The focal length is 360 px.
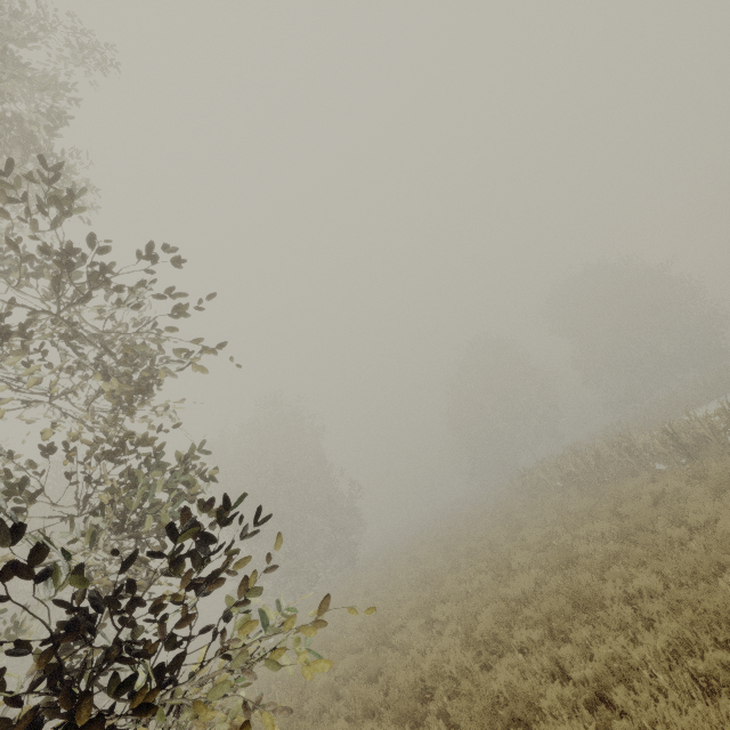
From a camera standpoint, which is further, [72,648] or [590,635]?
[590,635]

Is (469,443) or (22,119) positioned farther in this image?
(469,443)

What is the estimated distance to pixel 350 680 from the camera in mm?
8938

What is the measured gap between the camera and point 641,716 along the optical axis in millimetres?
3881

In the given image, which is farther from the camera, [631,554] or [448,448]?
[448,448]

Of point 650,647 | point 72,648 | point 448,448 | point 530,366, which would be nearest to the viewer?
point 72,648

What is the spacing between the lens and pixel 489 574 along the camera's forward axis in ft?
36.4

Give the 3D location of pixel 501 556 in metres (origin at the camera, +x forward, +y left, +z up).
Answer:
(12.28, -4.59, -6.43)

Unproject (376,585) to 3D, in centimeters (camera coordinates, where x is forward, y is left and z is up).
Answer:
(1891, -62, -1143)

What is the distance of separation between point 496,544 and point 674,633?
10379 mm

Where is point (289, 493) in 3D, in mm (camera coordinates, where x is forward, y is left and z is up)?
(28656, 5955, -10074)

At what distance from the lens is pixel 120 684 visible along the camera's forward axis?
7.06 ft

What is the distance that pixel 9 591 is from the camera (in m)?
16.6

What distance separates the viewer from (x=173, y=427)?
4570 mm

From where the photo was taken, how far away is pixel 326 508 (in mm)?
30062

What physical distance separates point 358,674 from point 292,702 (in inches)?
64.4

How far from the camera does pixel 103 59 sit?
908 centimetres

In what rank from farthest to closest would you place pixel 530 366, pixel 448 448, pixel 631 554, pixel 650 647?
pixel 448 448 > pixel 530 366 > pixel 631 554 > pixel 650 647

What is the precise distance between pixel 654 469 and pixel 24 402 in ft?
56.1
